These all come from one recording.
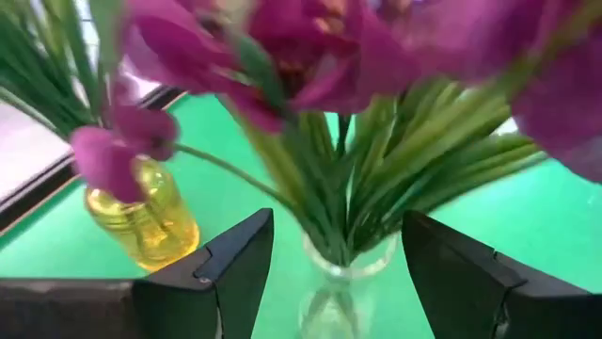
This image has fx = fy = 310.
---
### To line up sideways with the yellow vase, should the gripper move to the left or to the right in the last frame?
left

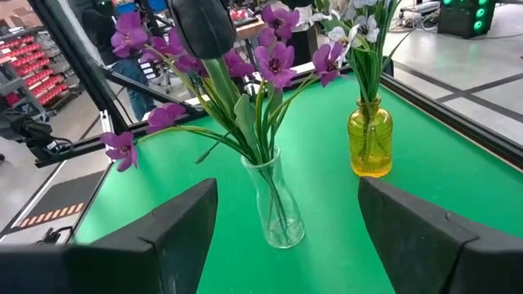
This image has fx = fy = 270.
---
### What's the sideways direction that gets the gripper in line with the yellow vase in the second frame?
right

